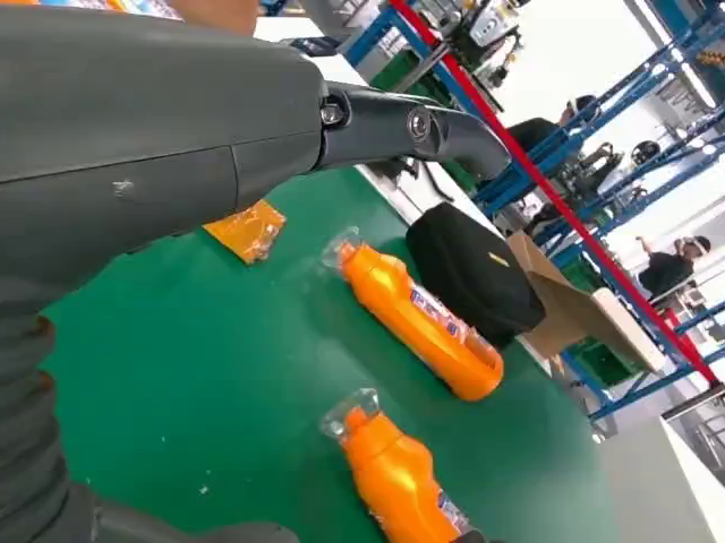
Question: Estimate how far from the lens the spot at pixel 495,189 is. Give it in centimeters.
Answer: Approximately 290.0 centimeters

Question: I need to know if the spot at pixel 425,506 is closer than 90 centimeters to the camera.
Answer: Yes

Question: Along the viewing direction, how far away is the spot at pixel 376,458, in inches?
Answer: Approximately 16.4 inches

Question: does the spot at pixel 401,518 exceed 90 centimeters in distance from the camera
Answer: No

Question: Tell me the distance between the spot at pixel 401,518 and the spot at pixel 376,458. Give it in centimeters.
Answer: Approximately 5.2 centimeters

